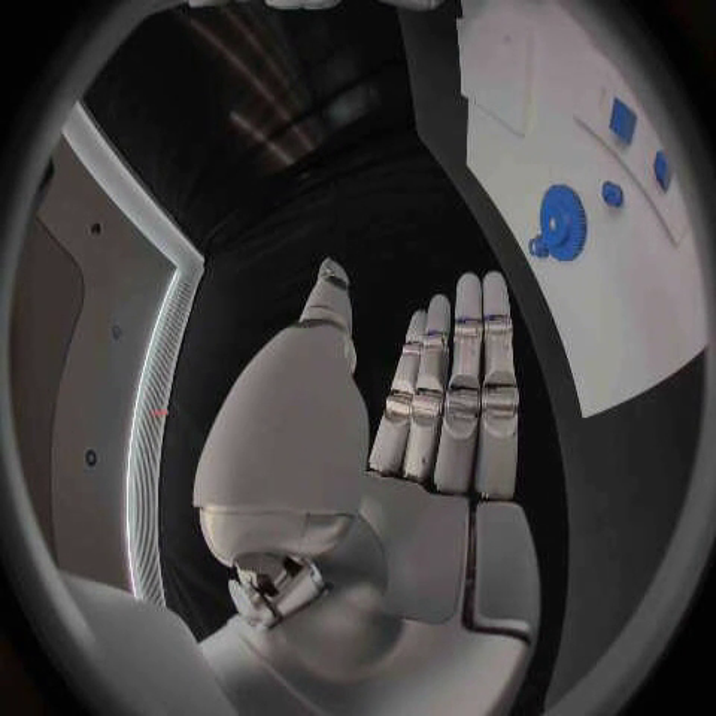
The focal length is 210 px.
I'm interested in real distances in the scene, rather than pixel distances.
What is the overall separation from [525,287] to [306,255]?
93.5cm

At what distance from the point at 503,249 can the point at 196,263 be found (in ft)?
6.220

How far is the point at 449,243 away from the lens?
69.5 cm

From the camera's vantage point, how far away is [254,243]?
114.1cm

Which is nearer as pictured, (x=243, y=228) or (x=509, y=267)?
(x=509, y=267)

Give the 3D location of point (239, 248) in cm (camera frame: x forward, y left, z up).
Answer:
(119.6, 85.9, 62.5)

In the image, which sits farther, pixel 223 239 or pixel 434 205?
pixel 223 239

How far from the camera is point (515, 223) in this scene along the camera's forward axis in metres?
0.197

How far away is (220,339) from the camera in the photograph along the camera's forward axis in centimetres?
97.1

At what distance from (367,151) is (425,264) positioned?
83.6 centimetres

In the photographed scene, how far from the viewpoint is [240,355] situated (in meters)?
0.877

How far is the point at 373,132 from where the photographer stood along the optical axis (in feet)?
3.069

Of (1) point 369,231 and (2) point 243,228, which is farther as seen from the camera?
(2) point 243,228

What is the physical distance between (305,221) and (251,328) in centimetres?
57.0

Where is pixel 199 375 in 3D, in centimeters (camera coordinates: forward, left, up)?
(95.0, 94.0, -7.7)

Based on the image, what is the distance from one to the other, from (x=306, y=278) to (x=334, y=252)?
0.160 meters

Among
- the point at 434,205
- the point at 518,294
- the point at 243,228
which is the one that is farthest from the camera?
the point at 243,228

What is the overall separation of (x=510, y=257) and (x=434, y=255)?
511 millimetres

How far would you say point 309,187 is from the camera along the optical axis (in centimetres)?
108.6

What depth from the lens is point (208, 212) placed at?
3.510 ft

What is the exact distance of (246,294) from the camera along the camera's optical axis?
100.4cm

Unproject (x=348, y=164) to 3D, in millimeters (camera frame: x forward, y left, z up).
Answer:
(1014, 77, 946)

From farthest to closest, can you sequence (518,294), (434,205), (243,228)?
(243,228)
(434,205)
(518,294)
